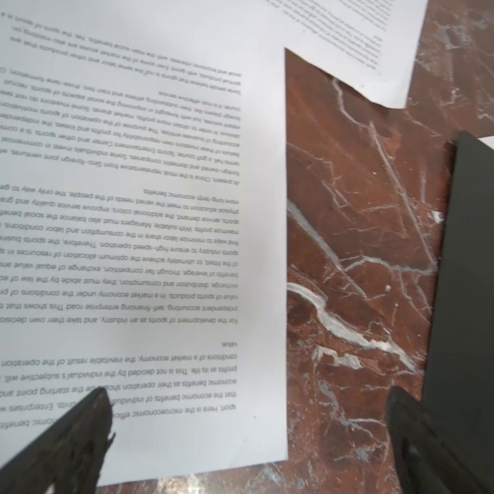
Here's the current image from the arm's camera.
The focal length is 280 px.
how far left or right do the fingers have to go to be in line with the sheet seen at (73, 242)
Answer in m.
left 0.092 m
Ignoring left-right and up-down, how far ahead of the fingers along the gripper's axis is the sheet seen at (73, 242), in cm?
7.5 cm
